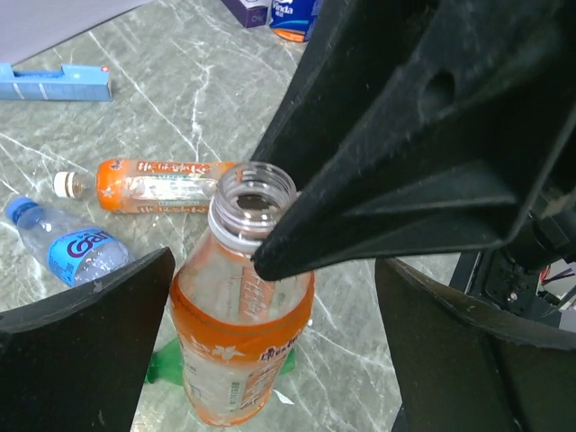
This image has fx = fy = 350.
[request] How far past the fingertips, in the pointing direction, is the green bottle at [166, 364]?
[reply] about 2.4 cm
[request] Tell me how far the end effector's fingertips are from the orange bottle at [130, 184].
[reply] about 30.7 cm
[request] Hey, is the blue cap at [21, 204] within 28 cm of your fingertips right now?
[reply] no
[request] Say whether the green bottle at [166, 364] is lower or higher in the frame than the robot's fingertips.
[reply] lower
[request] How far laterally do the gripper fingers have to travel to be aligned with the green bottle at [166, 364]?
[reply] 11.0 cm left
